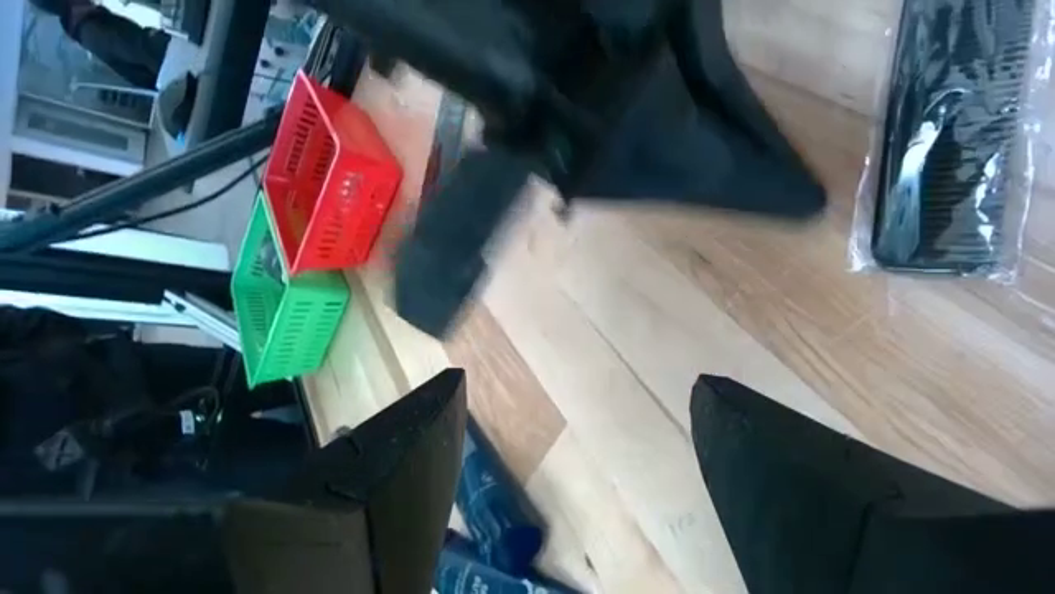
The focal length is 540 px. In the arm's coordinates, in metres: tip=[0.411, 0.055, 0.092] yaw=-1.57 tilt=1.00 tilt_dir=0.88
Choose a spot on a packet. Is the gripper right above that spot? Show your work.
Packet: at (940, 147)
Going straight down, the gripper lands at: (802, 398)
Error right in the image ≈ 0.046 m
Error up in the image ≈ 0.070 m
Image right, in the arm's axes = (cos(yaw), sin(yaw)) = (cos(-1.57), sin(-1.57)) = (0.001, -1.000)
Image up, in the arm's axes = (-sin(yaw), cos(yaw)) = (1.000, 0.001)
Move = error right × image right + error up × image up = 0.046 × (0.001, -1.000) + 0.070 × (1.000, 0.001) = (0.070, -0.046) m
Target = tip + move = (0.411, 0.055) + (0.070, -0.046) = (0.481, 0.009) m
Length of the move = √(0.070² + (-0.046)²) = 0.084 m
Lined up (within 0.02 m)? 0.084 ≥ 0.02, so no
